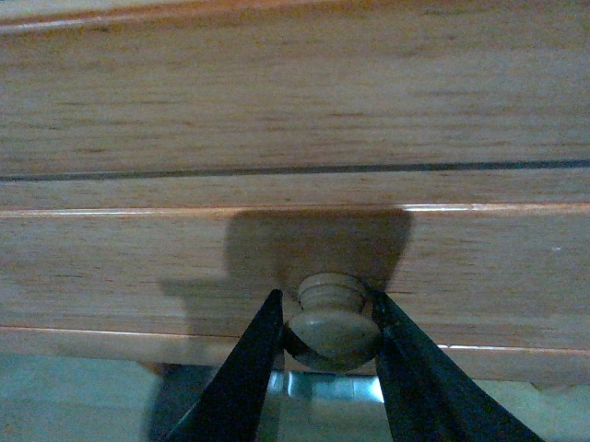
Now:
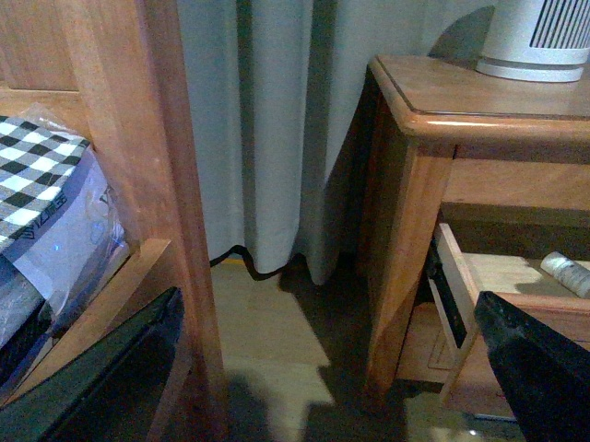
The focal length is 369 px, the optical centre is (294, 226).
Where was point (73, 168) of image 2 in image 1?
out of view
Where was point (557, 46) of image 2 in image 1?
out of view
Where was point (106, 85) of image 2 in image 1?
out of view
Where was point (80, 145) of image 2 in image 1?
out of view
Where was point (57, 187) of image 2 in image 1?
out of view
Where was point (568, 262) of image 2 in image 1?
out of view
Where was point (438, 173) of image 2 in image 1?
out of view
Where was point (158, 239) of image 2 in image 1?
out of view
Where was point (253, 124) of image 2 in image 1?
out of view
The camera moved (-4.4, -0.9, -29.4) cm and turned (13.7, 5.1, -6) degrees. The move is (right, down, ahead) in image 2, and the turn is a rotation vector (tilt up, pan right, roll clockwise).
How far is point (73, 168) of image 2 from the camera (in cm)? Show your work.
Same point in image 1: out of view, so can't triangulate
Depth ≈ 25.3 cm
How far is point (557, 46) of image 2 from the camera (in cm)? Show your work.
Same point in image 1: out of view, so can't triangulate
Depth ≈ 45.4 cm
